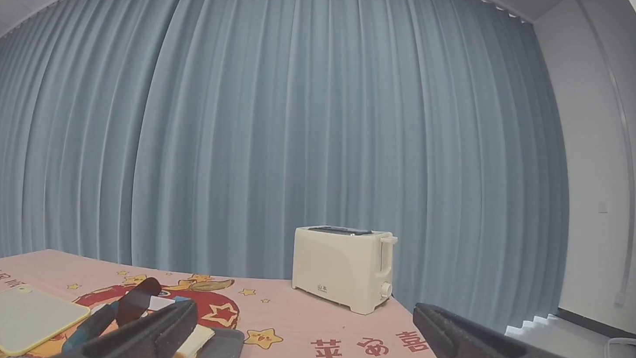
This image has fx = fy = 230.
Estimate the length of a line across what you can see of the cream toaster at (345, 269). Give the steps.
Physical size ≈ 23.5 cm
Opposite edges: (293, 264), (392, 275)
Apparent size = √((392 - 293)² + (275 - 264)²) = 100 px
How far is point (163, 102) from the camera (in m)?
1.088
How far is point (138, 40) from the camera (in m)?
1.079
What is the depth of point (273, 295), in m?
0.505
